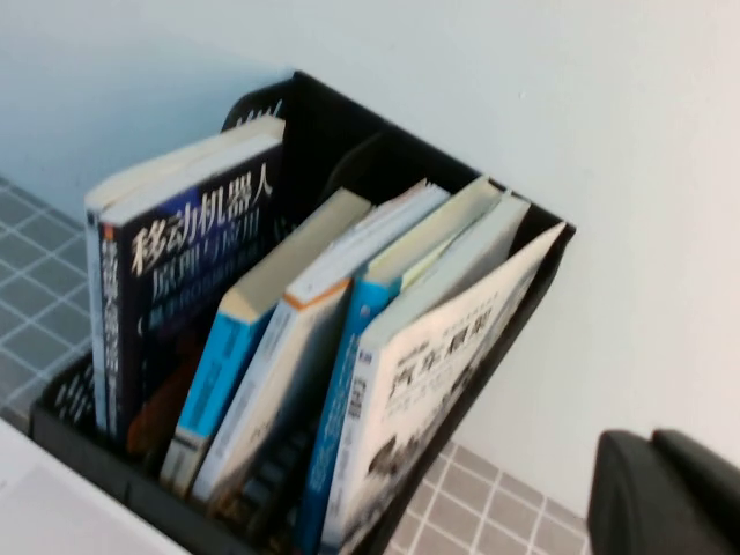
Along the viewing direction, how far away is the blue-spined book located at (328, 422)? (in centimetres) That's 43.0 cm.
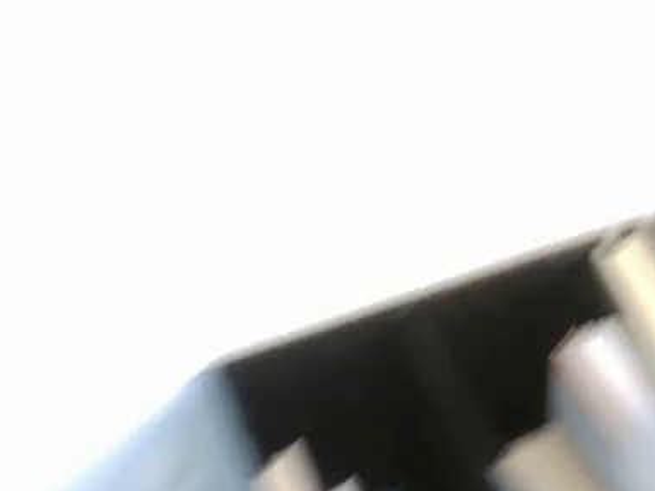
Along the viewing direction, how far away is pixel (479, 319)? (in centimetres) That's 46.1 cm.
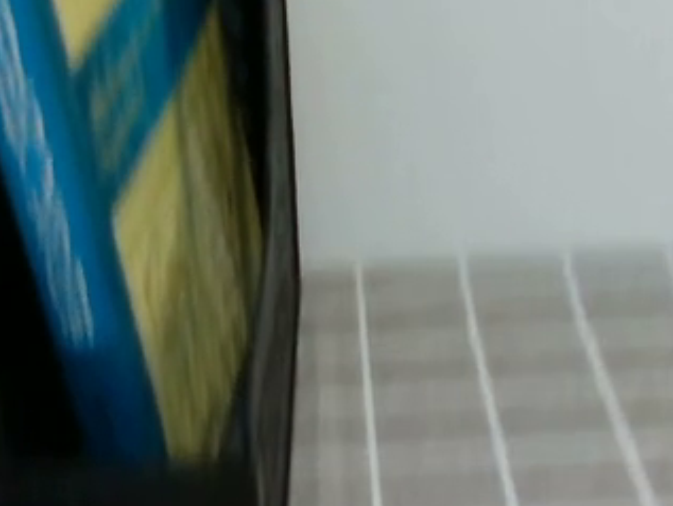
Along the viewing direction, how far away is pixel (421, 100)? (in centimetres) That's 58.1 cm.
